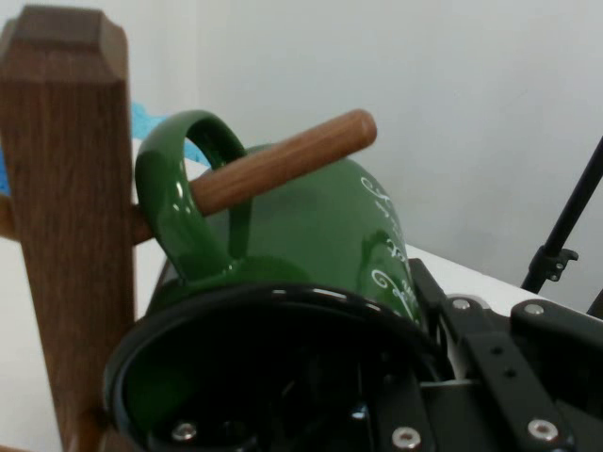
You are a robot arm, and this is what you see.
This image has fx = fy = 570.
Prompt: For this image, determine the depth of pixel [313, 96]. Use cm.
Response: That's 94.2 cm.

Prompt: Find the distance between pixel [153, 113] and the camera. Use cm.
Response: Looks like 91.4 cm.

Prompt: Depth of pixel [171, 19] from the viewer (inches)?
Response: About 34.1 in from the camera.

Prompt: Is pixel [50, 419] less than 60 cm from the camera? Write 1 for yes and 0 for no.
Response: 1

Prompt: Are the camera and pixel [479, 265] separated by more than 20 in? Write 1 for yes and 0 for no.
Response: 1

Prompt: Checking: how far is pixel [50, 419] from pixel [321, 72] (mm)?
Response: Approximately 682 mm.

